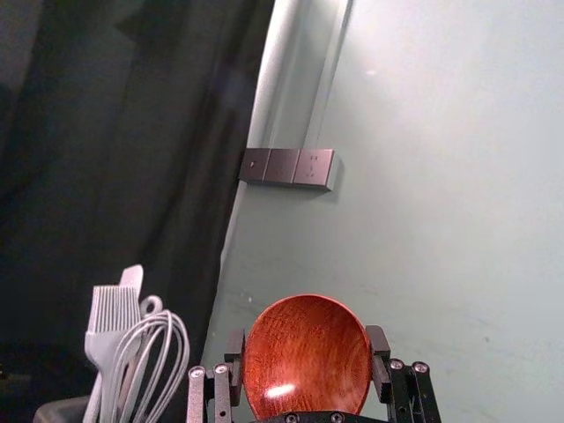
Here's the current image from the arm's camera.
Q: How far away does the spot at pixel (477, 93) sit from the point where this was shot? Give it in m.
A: 0.659 metres
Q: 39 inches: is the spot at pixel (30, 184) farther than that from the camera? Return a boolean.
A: false
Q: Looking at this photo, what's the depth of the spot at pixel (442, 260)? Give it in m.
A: 0.629 metres
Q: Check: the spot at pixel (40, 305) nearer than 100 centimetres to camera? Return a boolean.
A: true
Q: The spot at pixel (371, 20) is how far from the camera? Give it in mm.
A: 822 millimetres
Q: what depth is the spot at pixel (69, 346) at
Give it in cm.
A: 74.3 centimetres
